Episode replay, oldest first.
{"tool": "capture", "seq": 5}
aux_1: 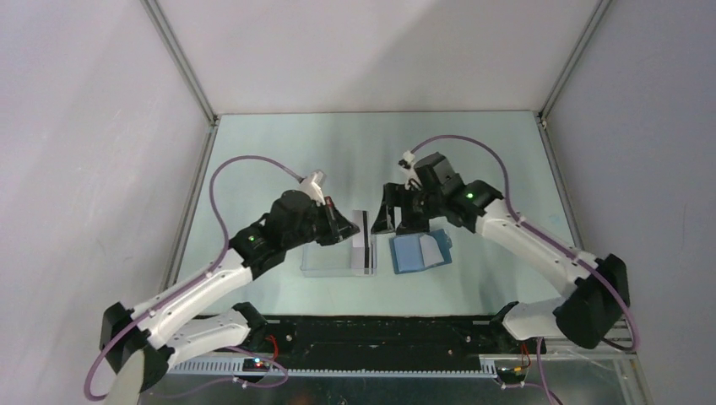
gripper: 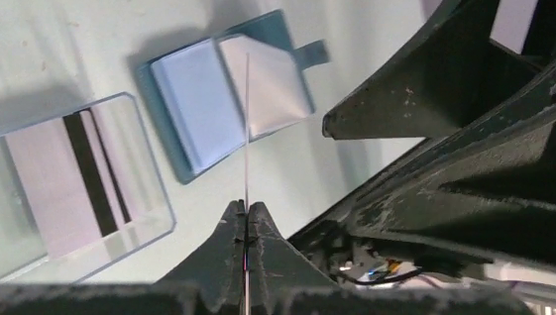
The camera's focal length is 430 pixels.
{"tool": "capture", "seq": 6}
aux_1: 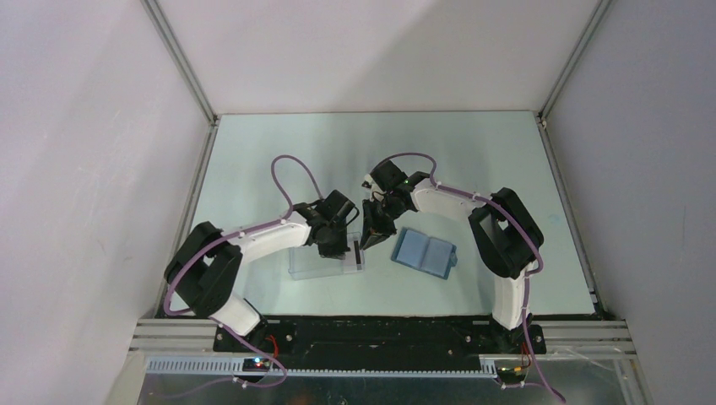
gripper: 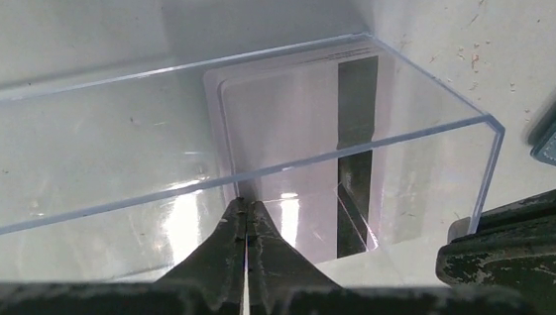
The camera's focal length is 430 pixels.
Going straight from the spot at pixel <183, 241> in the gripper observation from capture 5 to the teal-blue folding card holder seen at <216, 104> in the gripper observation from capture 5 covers 12 centimetres.
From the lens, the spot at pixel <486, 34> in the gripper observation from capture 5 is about 21 centimetres away.
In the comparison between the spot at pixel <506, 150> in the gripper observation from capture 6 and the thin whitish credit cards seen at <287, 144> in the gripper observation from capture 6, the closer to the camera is the thin whitish credit cards seen at <287, 144> in the gripper observation from capture 6.
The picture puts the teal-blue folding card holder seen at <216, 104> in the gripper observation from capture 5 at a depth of 36 centimetres.
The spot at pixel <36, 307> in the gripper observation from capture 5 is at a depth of 3 centimetres.
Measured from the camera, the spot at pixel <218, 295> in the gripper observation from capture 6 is 7 centimetres away.
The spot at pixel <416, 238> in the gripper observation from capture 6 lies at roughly 21 centimetres from the camera.
